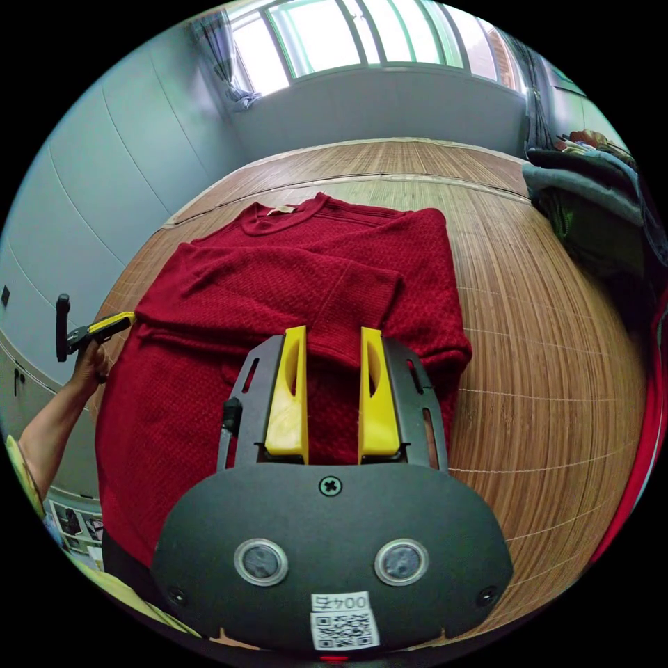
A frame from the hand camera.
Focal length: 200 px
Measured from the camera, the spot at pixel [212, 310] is 24 centimeters away.
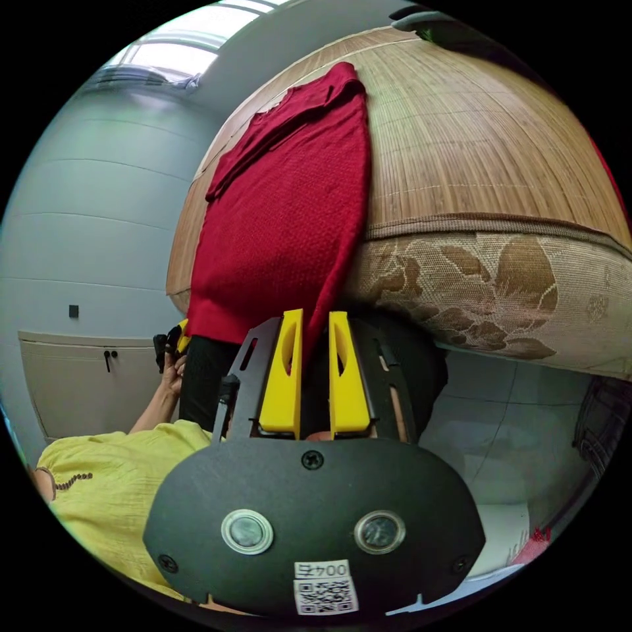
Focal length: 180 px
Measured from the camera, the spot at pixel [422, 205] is 12 centimeters away.
